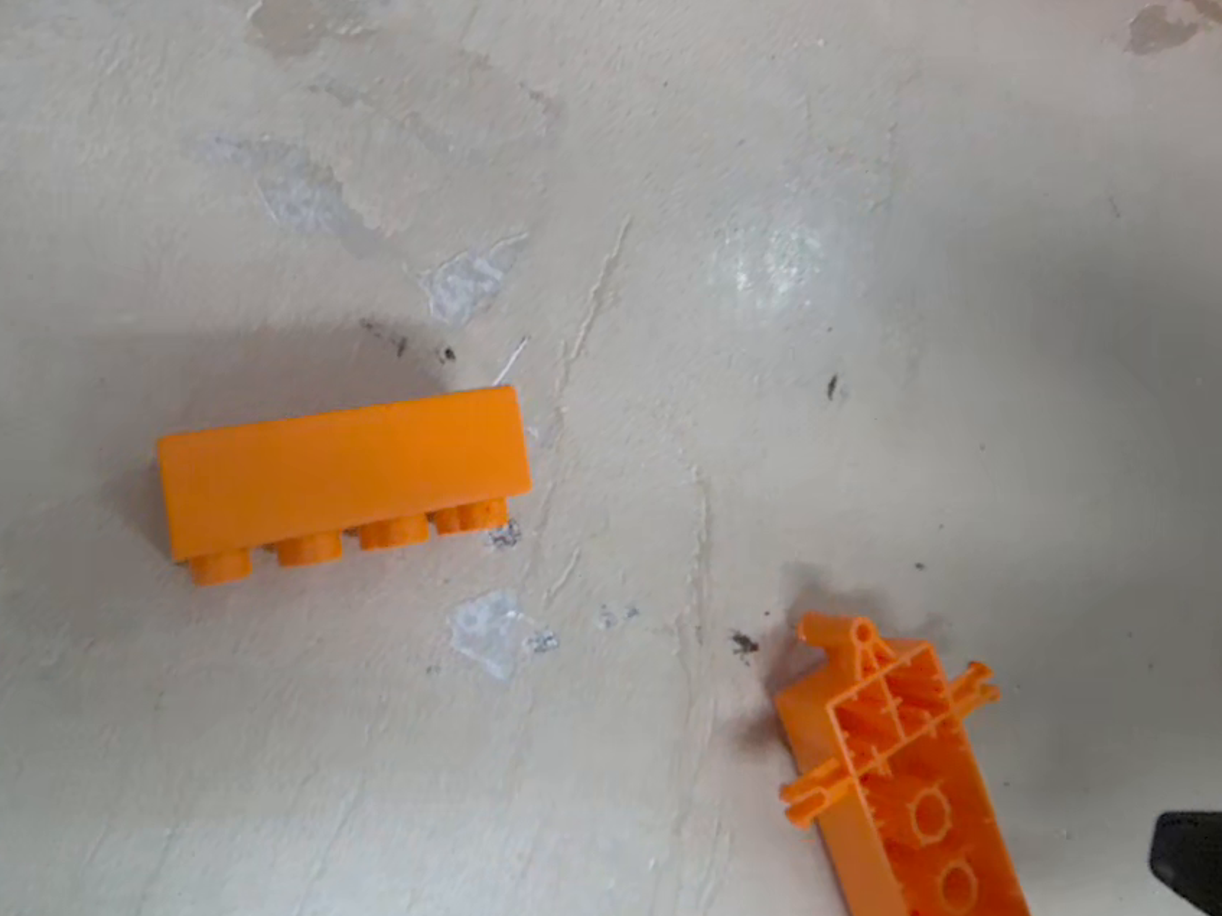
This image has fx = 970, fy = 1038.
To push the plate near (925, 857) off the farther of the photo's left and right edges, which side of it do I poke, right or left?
right

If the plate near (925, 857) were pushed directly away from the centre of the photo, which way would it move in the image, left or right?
right

